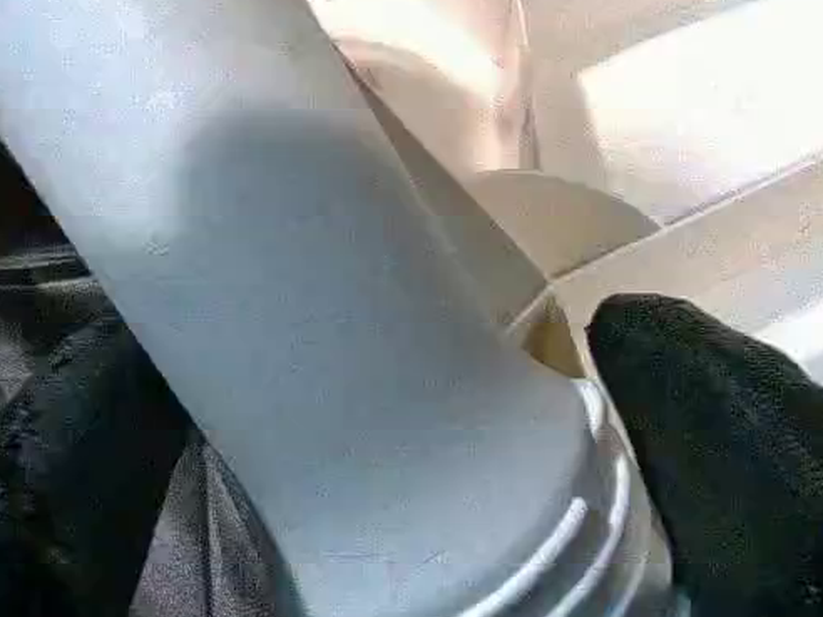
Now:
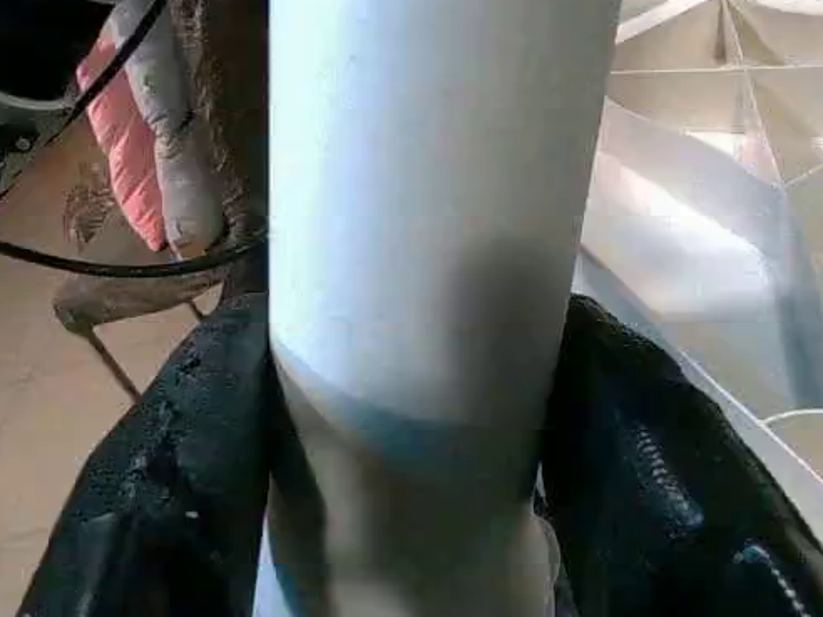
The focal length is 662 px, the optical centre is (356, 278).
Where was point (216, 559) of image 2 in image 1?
on the gripper
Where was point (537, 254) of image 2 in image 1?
moved
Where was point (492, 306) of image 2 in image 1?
moved
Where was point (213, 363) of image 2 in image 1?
on the gripper
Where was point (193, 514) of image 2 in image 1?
on the gripper
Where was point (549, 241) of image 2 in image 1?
moved
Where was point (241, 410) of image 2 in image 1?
on the gripper
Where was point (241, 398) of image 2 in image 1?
on the gripper
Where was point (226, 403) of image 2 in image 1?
on the gripper
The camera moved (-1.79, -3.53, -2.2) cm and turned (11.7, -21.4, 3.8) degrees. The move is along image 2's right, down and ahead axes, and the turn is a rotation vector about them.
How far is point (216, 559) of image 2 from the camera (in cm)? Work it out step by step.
Match in image 1: it moves with the camera, so can't triangulate
Depth ≈ 6.5 cm
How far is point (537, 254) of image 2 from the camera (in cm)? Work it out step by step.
Match in image 1: it moved, so can't triangulate
Depth ≈ 7.0 cm
